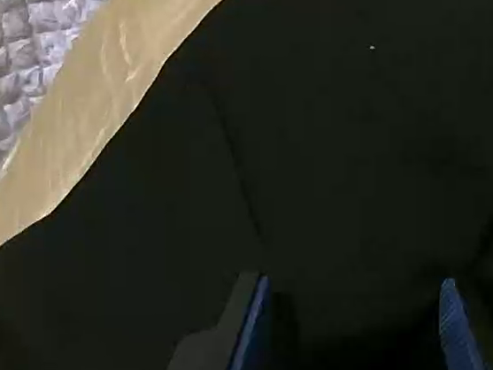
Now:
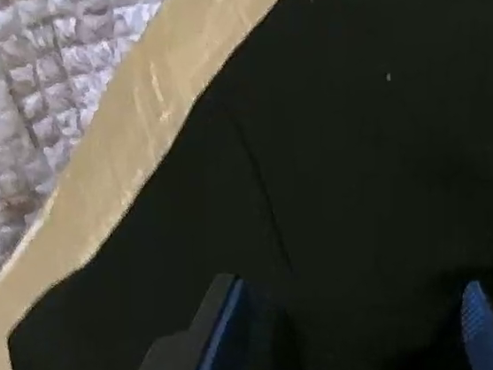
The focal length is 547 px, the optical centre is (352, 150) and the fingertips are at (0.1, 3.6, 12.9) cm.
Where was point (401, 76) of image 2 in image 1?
[389, 55]
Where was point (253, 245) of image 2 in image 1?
[230, 221]
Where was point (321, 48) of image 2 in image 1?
[304, 14]
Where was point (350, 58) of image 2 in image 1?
[334, 26]
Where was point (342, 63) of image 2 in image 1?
[324, 30]
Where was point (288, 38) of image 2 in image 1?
[269, 2]
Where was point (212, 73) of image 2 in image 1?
[184, 35]
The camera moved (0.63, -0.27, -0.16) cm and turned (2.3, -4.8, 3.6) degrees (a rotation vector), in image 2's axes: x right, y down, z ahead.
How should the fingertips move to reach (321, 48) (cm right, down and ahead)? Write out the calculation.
In image 1: (304, 14)
Lens distortion: too large to triangulate
Estimated depth ≈ 18.1 cm
Right of the camera = (x − centre x) × depth ÷ focal length = (321 − 352) × 18.1 ÷ 547 = -1.0 cm
Down from the camera = (y − centre y) × depth ÷ focal length = (48 − 150) × 18.1 ÷ 547 = -3.4 cm
From the fingertips = (right, down, depth) − fingertips = (-1.0, -3.4, 18.1) − (0.1, 3.6, 12.9) = (-1.1, -7.0, 5.2) cm
Would closing now pinch that exact spot? no
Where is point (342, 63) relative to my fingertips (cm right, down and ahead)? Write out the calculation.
In image 1: (324, 30)
Lens distortion: small
With the camera's turn undone = (324, 30) rotated by (-2.3, 4.8, -3.6) degrees = (363, 54)
Parallax in x = 363 − 342 = 21 px
Pixels from centre = 363 − 352 = 11 px
Depth = (focal length × move right − pixels from centre × move ahead) ÷ parallax = (547 × 0.63 − 11 × (-0.16)) ÷ 21 = (344.61 − (-1.76)) ÷ 21 = 346.37 ÷ 21 = 16.5 cm
Right of the camera = (x − centre x) × depth ÷ focal length = (342 − 352) × 16.5 ÷ 547 = -0.3 cm
Down from the camera = (y − centre y) × depth ÷ focal length = (63 − 150) × 16.5 ÷ 547 = -2.6 cm
From the fingertips = (right, down, depth) − fingertips = (-0.3, -2.6, 16.5) − (0.1, 3.6, 12.9) = (-0.4, -6.2, 3.6) cm
Would closing now pinch that exact spot? no
